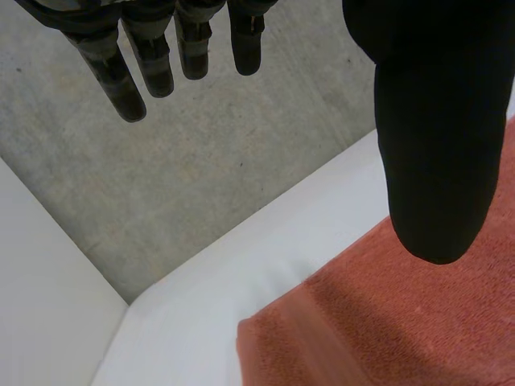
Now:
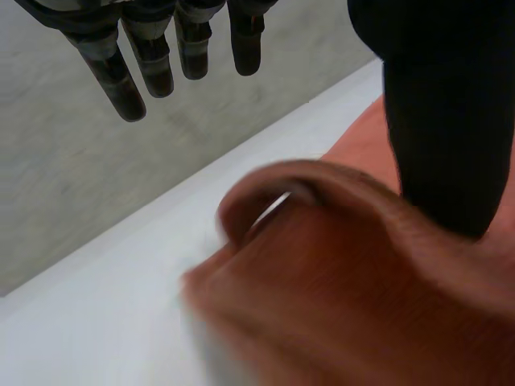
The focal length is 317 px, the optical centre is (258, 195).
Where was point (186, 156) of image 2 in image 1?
[339, 131]
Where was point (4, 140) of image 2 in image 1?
[199, 125]
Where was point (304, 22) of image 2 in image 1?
out of view
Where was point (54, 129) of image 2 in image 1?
[233, 113]
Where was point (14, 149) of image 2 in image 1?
[206, 132]
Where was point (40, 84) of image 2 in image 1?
[224, 76]
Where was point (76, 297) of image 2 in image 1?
[279, 248]
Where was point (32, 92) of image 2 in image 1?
[218, 83]
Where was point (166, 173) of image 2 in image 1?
[322, 148]
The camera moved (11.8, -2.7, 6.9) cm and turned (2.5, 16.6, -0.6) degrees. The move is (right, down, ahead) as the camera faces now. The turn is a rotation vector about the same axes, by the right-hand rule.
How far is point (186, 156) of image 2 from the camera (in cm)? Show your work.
In image 1: (339, 131)
Lens distortion: small
With the camera's turn undone = (339, 131) rotated by (-2.5, -16.6, 0.6) degrees = (246, 147)
Shift in x = 246 - 186 = 60 px
Pixels from centre = 246 - 258 = -12 px
Depth = (focal length * move right - pixels from centre * move ahead) / shift = (317 * 11.8 - (-12) * 6.9) / 60 = (3740.6 - (-82.8)) / 60 = 3823.4 / 60 = 63.7 cm
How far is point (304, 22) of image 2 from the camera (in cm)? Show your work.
In image 1: out of view, so can't triangulate
Depth by eye: about 71.1 cm
